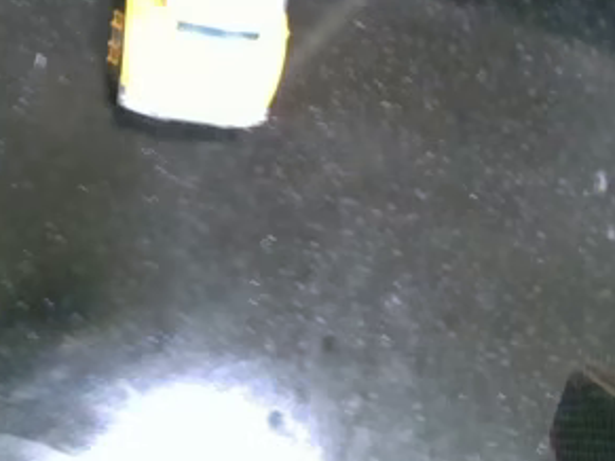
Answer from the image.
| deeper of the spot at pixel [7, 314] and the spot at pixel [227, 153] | The spot at pixel [227, 153]. |
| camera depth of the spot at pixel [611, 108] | 35.5 centimetres. |
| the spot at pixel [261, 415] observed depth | 27.0 centimetres. |
